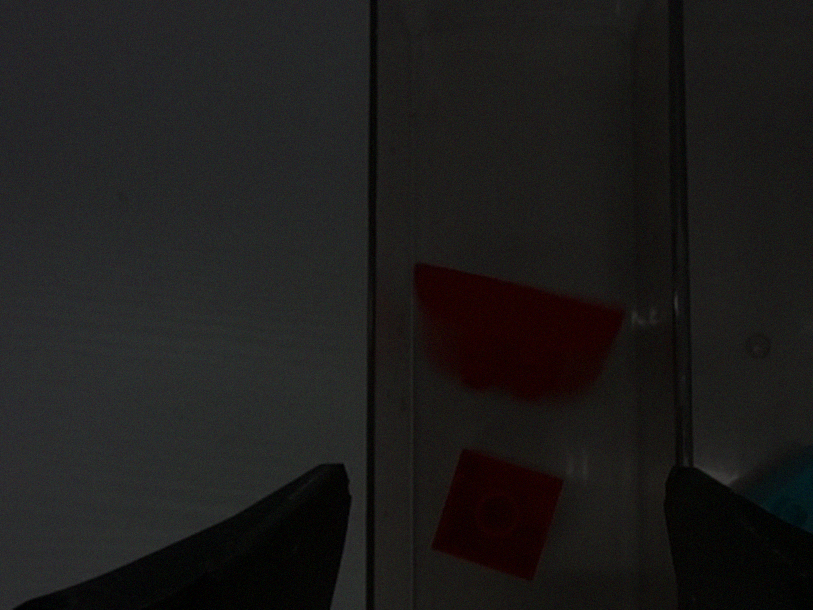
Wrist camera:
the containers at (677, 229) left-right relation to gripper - Right
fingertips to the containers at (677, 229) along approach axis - 89 mm
